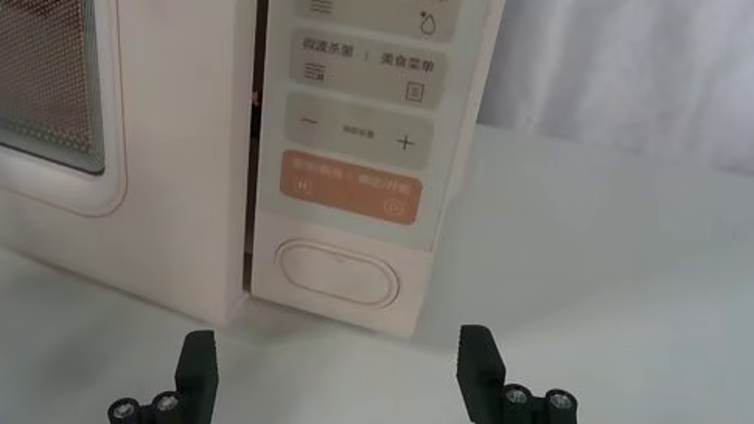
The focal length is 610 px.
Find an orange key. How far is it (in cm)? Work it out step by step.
Position in the image: (352, 194)
Endpoints: (282, 172), (419, 203)
Apparent size = √((419 - 282)² + (203 - 172)²) = 140 px
Physical size ≈ 5.8 cm
Depth = focal length × physical size / apparent size = 610 × 5.8 / 140 = 25.3 cm
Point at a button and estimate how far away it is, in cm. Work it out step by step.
Position in the image: (341, 274)
Endpoints: (275, 254), (399, 290)
Apparent size = √((399 - 275)² + (290 - 254)²) = 129 px
Physical size ≈ 5.8 cm
Depth = focal length × physical size / apparent size = 610 × 5.8 / 129 = 27.4 cm
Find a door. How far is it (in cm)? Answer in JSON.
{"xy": [171, 0], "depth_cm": 23.1}
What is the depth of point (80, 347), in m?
0.278
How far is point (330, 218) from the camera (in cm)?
26.1
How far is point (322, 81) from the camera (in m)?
0.234
